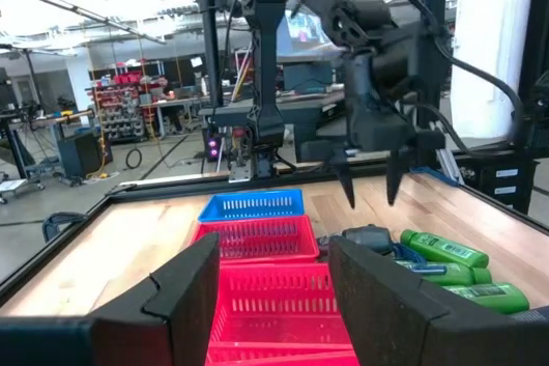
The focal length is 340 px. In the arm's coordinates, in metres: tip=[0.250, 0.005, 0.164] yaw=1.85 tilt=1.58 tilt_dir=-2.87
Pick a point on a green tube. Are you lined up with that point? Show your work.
Green tube: at (480, 275)
Going straight down, the gripper lands: below the picture
Offset right in the picture ≈ 0.234 m
Offset up in the picture ≈ 0.223 m
Picture right, in the arm's axes = (cos(yaw), sin(yaw)) = (cos(1.85), sin(1.85)) = (-0.276, 0.961)
Picture up, in the arm's axes = (-sin(yaw), cos(yaw)) = (-0.961, -0.276)
Move = offset right × picture right + offset up × picture up = 0.234 × (-0.276, 0.961) + 0.223 × (-0.961, -0.276) = (-0.279, 0.163) m
Goal = tip + move = (0.250, 0.005) + (-0.279, 0.163) = (-0.029, 0.168) m
Length of the move = √((-0.279)² + 0.163²) = 0.323 m
Lined up (within 0.02 m)? 0.323 ≥ 0.02, so no
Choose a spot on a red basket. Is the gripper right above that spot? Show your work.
Red basket: at (275, 240)
Going straight down, the gripper lands: below the picture
Offset right in the picture ≈ 0.014 m
Offset up in the picture ≈ 0.367 m
Picture right, in the arm's axes = (cos(yaw), sin(yaw)) = (cos(1.85), sin(1.85)) = (-0.276, 0.961)
Picture up, in the arm's axes = (-sin(yaw), cos(yaw)) = (-0.961, -0.276)
Move = offset right × picture right + offset up × picture up = 0.014 × (-0.276, 0.961) + 0.367 × (-0.961, -0.276) = (-0.357, -0.088) m
Goal = tip + move = (0.250, 0.005) + (-0.357, -0.088) = (-0.107, -0.083) m
Length of the move = √((-0.357)² + (-0.088)²) = 0.368 m
Lined up (within 0.02 m)? 0.368 ≥ 0.02, so no
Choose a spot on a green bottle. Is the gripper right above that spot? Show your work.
Green bottle: at (440, 250)
Going straight down, the gripper lands: below the picture
Offset right in the picture ≈ 0.212 m
Offset up in the picture ≈ 0.266 m
Picture right, in the arm's axes = (cos(yaw), sin(yaw)) = (cos(1.85), sin(1.85)) = (-0.276, 0.961)
Picture up, in the arm's axes = (-sin(yaw), cos(yaw)) = (-0.961, -0.276)
Move = offset right × picture right + offset up × picture up = 0.212 × (-0.276, 0.961) + 0.266 × (-0.961, -0.276) = (-0.314, 0.130) m
Goal = tip + move = (0.250, 0.005) + (-0.314, 0.130) = (-0.064, 0.135) m
Length of the move = √((-0.314)² + 0.130²) = 0.340 m
Lined up (within 0.02 m)? 0.340 ≥ 0.02, so no
